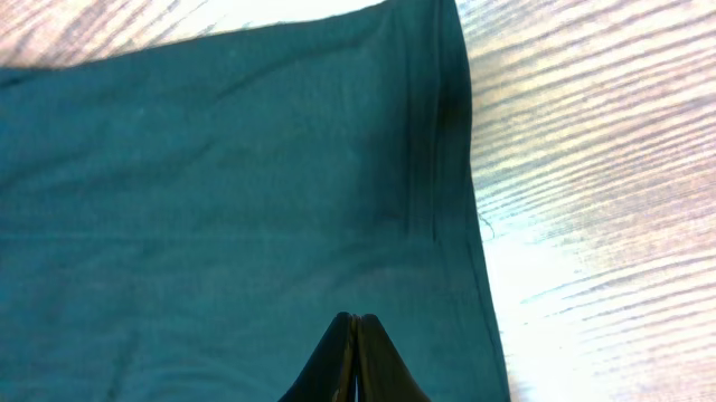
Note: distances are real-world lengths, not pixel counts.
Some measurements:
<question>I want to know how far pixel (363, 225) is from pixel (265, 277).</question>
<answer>8.6 cm.</answer>
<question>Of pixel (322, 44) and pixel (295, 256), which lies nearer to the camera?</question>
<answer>Pixel (322, 44).</answer>
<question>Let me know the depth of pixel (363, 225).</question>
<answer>23.9 cm.</answer>
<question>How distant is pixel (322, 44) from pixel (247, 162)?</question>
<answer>8.6 cm.</answer>
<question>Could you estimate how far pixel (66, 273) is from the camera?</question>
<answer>28.4 cm.</answer>
